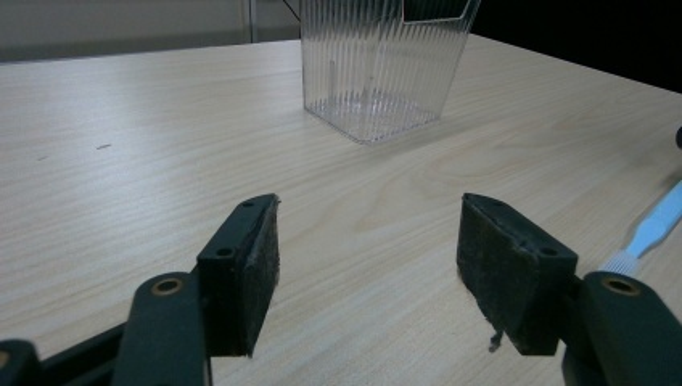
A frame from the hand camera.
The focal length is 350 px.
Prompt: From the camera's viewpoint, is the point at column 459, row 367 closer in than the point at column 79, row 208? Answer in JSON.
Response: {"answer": true}

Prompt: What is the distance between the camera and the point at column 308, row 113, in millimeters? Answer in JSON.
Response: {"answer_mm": 295}

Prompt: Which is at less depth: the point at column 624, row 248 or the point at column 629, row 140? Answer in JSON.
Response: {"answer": "point at column 624, row 248"}

